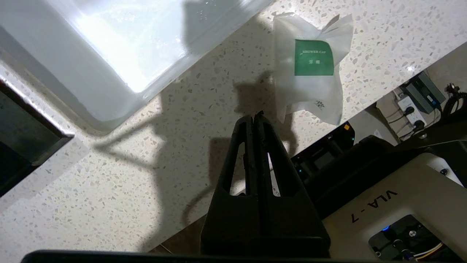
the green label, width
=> 0.028 m
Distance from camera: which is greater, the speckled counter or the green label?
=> The speckled counter
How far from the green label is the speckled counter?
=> 0.222 m
